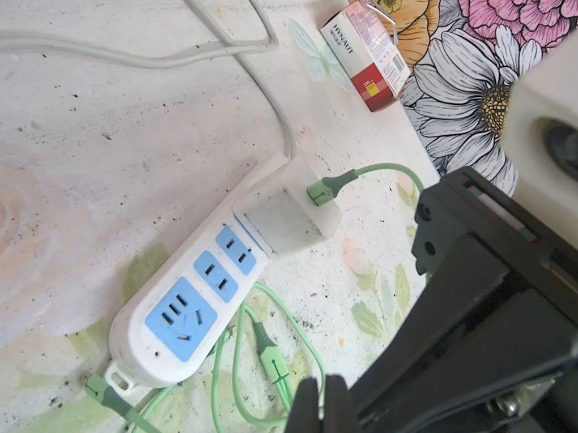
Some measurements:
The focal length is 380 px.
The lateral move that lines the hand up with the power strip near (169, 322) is 4 inches to the left.
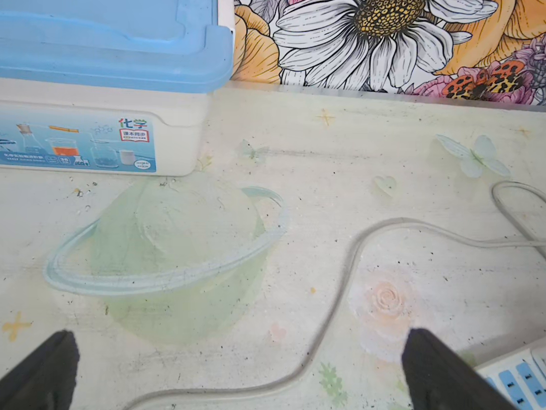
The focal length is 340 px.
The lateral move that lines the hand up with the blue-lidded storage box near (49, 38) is 7 inches to the left.
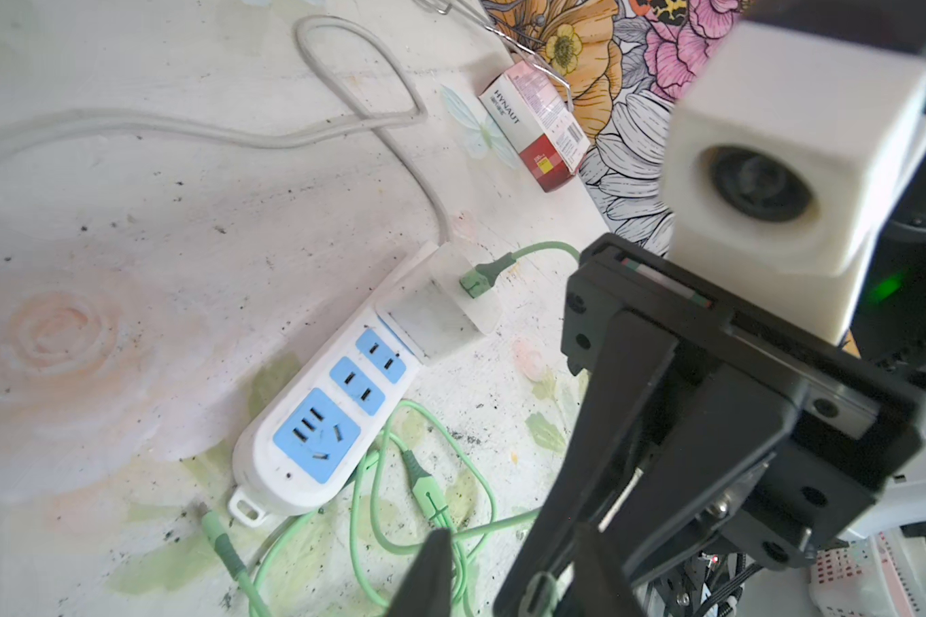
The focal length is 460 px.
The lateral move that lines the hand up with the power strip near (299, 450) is 4 inches to the left.
